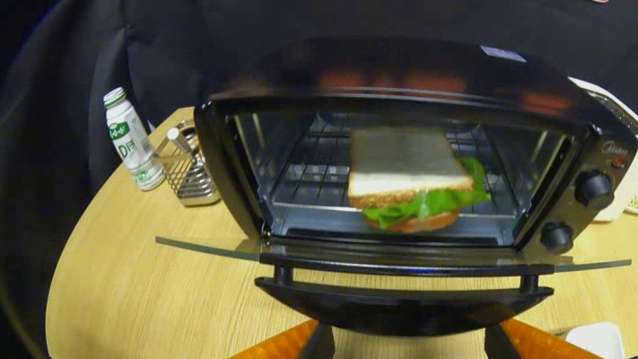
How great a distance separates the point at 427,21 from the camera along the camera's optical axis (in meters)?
0.500

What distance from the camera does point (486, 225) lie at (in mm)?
249

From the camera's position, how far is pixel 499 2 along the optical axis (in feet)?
1.357

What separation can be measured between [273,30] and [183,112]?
1.019 ft

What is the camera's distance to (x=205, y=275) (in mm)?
297

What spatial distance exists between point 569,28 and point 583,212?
564 millimetres

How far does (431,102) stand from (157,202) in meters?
0.418

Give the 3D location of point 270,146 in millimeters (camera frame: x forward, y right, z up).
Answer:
(269, -46, 34)

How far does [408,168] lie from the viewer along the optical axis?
0.754 ft

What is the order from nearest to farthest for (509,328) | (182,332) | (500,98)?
1. (509,328)
2. (500,98)
3. (182,332)

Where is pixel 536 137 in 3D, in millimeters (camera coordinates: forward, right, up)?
(200, 182, 47)

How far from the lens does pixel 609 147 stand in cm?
12.5

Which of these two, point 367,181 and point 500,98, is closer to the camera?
point 500,98

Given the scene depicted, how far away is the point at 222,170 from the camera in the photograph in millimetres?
221

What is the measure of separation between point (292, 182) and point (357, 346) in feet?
0.643

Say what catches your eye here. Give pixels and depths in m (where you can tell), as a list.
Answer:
- wooden table (117, 299)
- wire basket (188, 169)
- wire rack (307, 182)
- black toaster oven (585, 138): 0.135 m
- white dish (598, 338): 0.122 m
- green label (133, 140)

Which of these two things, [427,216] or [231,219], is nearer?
[427,216]

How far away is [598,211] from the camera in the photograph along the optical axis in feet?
0.505
